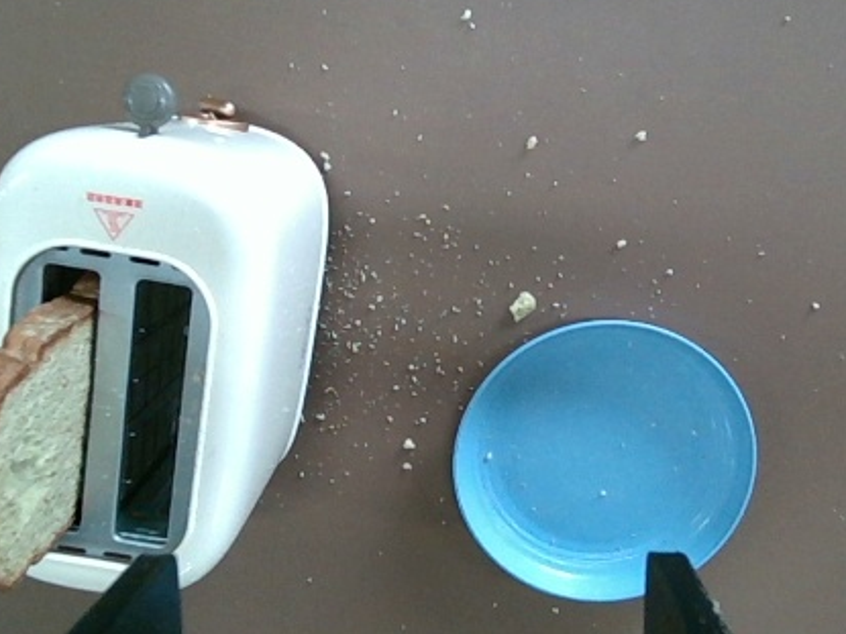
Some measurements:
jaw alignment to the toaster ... left: 11 centimetres, up: 7 centimetres
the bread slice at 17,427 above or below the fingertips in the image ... above
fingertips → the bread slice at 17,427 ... 22 centimetres
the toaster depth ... 34 centimetres
